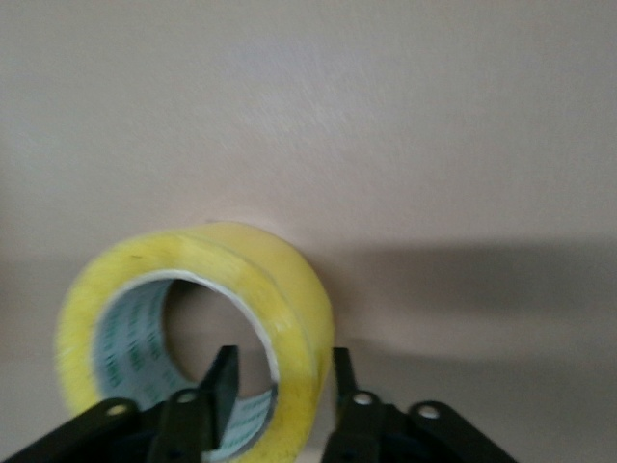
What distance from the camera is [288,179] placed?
7.10 inches

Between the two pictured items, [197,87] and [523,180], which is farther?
[197,87]

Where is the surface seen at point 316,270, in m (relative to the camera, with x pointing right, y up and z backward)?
(0.003, -0.018, -0.181)

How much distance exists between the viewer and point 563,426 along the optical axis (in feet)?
0.526

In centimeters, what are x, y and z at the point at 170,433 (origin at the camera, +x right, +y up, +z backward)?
(-3.6, -5.2, -9.6)

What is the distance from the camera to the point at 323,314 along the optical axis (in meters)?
0.164

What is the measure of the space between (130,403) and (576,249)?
0.176 metres

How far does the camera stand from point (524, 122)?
0.503 feet

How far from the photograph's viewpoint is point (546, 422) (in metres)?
0.162

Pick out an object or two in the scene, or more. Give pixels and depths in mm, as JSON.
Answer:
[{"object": "tape", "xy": [288, 318], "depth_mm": 135}]

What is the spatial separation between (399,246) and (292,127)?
0.075 m

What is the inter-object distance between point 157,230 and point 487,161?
165mm

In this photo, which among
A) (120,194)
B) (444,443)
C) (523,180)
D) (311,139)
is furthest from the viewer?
(120,194)

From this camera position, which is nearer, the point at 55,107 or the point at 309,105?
the point at 309,105

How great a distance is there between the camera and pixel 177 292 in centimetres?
20.0

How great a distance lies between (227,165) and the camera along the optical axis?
18.7cm

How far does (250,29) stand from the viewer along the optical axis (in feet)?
0.581

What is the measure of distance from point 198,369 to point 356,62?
17.6 cm
